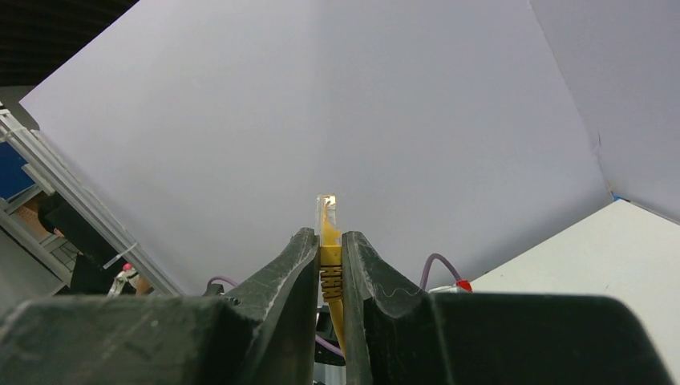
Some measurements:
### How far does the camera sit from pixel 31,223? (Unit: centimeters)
256.9 centimeters

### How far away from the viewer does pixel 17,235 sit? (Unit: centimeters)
257.5 centimeters

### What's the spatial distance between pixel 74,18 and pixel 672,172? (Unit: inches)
151.3 inches

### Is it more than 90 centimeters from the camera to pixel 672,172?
No

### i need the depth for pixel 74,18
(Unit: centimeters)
285.9 centimeters

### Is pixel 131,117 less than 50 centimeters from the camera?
No

